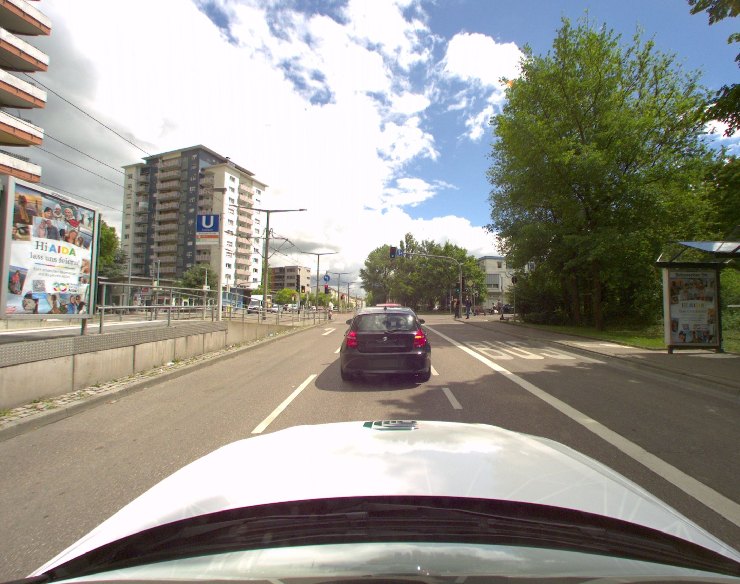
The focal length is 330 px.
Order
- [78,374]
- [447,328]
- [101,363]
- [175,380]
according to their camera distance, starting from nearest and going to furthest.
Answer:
[78,374] < [101,363] < [175,380] < [447,328]

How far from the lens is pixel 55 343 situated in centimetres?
509

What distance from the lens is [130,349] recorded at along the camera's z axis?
648 cm

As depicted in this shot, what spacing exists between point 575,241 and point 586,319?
781cm

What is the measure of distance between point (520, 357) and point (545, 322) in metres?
12.8

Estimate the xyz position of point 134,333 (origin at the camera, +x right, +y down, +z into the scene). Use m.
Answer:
(-4.48, 0.79, 6.52)

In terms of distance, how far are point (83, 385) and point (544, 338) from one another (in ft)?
40.5

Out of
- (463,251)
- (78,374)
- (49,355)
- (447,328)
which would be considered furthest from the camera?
(463,251)

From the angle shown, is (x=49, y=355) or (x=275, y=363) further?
(x=275, y=363)

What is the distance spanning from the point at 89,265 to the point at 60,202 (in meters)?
1.02

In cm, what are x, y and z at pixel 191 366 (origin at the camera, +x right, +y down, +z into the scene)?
(-390, 162, 742)

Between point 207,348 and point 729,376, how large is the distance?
11342 millimetres

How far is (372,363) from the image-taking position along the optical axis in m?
5.58

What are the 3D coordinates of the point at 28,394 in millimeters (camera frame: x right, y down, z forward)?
(-4624, 1380, 4692)

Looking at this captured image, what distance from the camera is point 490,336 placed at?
44.5ft

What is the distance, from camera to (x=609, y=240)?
11897 mm

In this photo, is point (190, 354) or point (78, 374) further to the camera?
point (190, 354)

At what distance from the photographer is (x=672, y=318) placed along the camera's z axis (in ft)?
27.1

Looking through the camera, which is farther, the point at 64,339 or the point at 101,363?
the point at 101,363

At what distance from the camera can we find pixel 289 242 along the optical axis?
30.3m

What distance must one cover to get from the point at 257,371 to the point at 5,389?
367 centimetres

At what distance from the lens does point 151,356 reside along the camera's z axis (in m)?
7.02

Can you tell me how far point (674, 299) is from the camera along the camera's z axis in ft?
27.2
